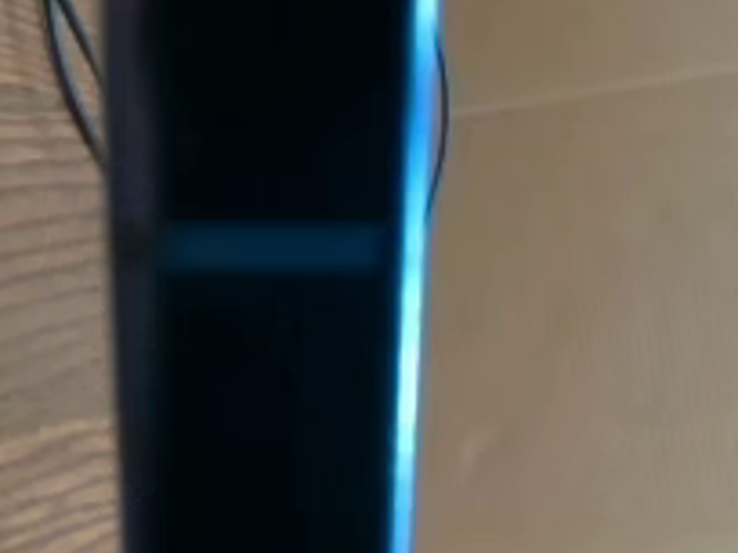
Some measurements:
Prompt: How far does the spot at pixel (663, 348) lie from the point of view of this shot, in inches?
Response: 37.7 inches

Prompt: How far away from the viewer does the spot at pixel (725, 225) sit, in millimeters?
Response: 942 millimeters

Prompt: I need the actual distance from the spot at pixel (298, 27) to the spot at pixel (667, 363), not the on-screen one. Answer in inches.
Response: 37.2 inches

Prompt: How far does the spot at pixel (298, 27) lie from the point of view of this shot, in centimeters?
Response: 4.8 centimeters

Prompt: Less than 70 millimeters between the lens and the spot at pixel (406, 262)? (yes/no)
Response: yes

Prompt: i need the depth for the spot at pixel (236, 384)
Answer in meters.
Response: 0.054 meters

